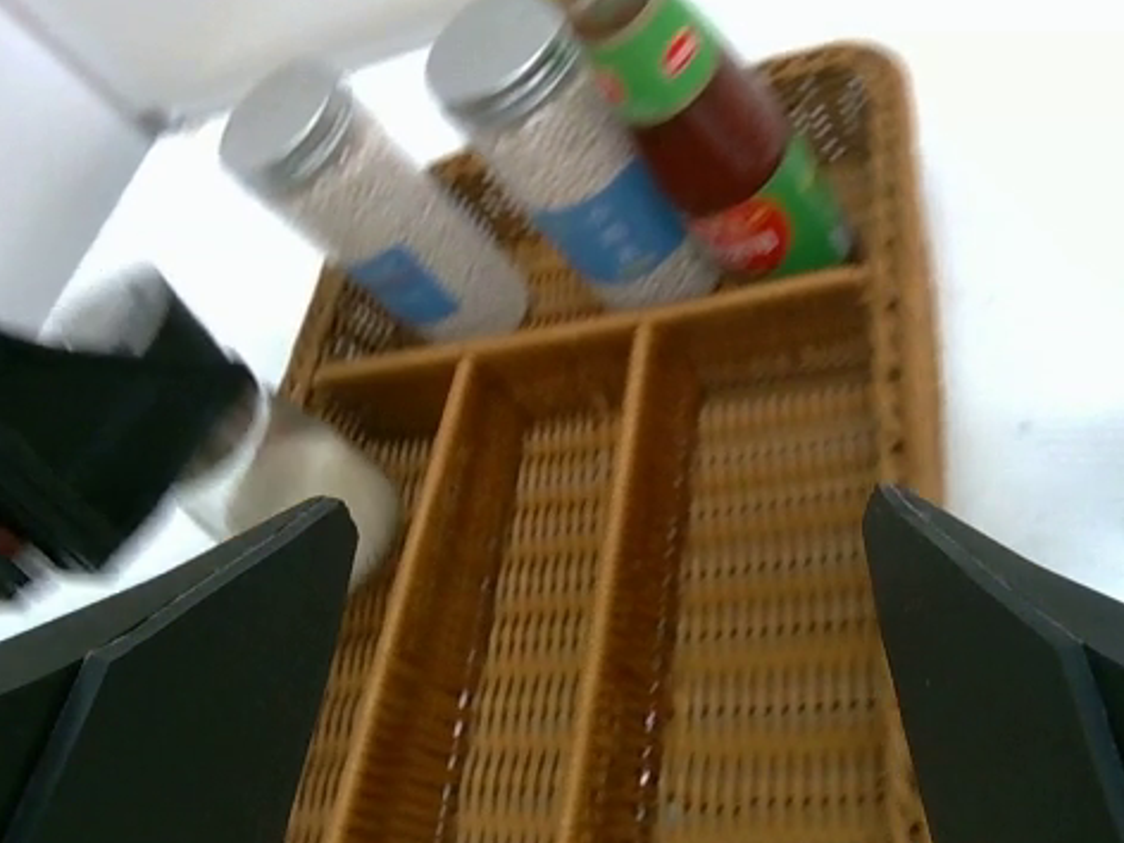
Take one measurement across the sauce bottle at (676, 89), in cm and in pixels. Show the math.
Real size ≈ 4.0 cm
Endpoints: (626, 124), (730, 52)
Apparent size = √((730 - 626)² + (124 - 52)²) = 126 px
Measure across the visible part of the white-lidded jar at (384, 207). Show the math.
Real size ≈ 5.1 cm
Endpoints: (334, 258), (420, 172)
Apparent size = √((420 - 334)² + (258 - 172)²) = 122 px
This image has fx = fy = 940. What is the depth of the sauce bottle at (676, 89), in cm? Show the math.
Distance from the camera = focal length × real size / apparent size = 940 × 4.0 / 126 = 29.8 cm
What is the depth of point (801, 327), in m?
0.35
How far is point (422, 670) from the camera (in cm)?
34.0
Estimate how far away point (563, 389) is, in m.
0.40
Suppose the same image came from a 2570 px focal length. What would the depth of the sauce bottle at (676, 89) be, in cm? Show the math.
Distance from the camera = focal length × real size / apparent size = 2570 × 4.0 / 126 = 81.6 cm
